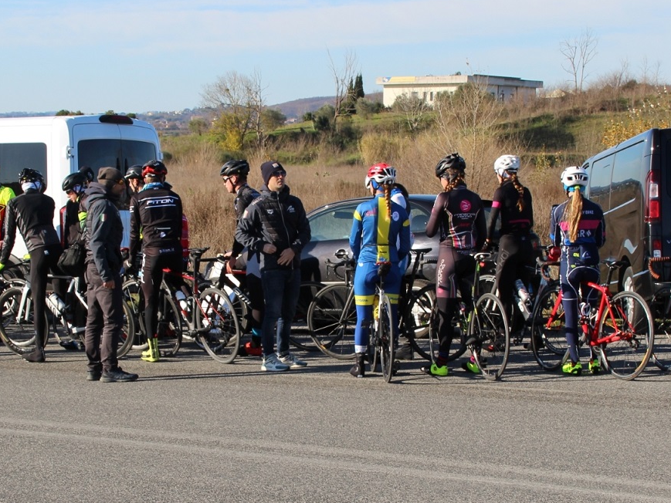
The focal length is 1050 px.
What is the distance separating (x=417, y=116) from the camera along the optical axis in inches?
1658

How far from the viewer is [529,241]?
31.8 ft

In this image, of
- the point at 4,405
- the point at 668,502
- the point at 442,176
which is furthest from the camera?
the point at 442,176

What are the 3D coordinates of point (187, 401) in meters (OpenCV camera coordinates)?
(-1.19, 1.21, 8.42)

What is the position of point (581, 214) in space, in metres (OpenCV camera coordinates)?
(2.19, -0.33, 9.52)

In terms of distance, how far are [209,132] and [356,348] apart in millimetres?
47413

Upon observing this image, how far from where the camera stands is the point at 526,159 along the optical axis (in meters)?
32.3

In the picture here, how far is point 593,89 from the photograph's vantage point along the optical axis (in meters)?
56.6

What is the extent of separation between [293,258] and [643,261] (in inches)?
161

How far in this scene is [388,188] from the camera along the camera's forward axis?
30.8ft

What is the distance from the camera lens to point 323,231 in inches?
491

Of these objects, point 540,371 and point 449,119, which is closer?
point 540,371

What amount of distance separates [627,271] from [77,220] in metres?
6.22

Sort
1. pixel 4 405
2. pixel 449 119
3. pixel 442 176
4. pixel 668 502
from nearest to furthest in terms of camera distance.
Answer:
pixel 668 502
pixel 4 405
pixel 442 176
pixel 449 119

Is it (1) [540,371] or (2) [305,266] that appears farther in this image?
(2) [305,266]

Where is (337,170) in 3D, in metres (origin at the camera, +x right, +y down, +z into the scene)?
(0.07, -2.80, 36.56)

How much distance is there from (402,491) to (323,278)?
6.44 metres

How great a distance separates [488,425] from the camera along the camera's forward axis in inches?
296

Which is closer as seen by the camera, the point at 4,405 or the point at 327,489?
the point at 327,489

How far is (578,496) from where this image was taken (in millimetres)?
5764

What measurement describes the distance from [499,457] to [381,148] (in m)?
30.8

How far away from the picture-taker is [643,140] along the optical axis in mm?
11904

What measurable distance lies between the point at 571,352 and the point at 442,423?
2362mm
